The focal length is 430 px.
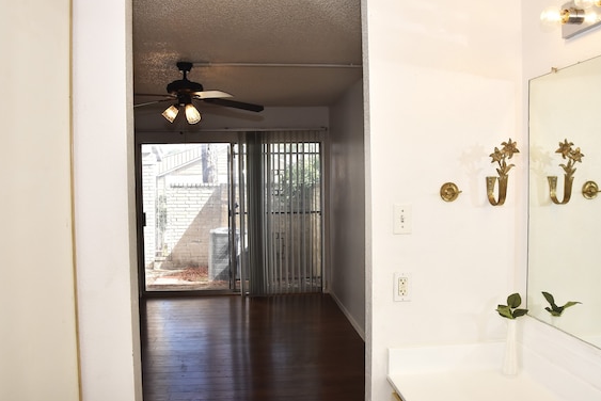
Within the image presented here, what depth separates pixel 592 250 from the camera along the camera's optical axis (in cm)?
134

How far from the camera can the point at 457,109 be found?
5.19 feet

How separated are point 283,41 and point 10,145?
2.35 m

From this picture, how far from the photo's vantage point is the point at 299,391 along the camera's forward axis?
3002mm

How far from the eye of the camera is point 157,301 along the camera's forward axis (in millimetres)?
5539

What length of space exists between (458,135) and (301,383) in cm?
227

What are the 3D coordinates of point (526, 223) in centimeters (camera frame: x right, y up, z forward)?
(81, -8, 159)

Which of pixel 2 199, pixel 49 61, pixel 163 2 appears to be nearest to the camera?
pixel 2 199

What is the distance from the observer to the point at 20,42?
1.08m

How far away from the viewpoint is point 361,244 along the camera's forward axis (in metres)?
4.22

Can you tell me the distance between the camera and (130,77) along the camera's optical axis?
4.53ft

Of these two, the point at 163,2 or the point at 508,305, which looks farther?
the point at 163,2

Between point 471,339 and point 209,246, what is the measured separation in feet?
15.2

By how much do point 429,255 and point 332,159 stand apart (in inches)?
164

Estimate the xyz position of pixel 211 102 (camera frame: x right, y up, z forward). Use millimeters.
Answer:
(-785, 862, 3778)

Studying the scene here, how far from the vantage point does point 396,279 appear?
1.55 meters

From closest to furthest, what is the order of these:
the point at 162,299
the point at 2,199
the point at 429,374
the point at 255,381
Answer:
the point at 2,199 → the point at 429,374 → the point at 255,381 → the point at 162,299

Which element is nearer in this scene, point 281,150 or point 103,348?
point 103,348

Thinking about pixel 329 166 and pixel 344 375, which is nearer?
pixel 344 375

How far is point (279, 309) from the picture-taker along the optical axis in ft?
16.7

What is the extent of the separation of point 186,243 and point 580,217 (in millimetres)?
5085

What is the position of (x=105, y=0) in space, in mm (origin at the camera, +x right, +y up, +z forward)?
(-618, 633, 1340)

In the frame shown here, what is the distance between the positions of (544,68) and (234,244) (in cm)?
477
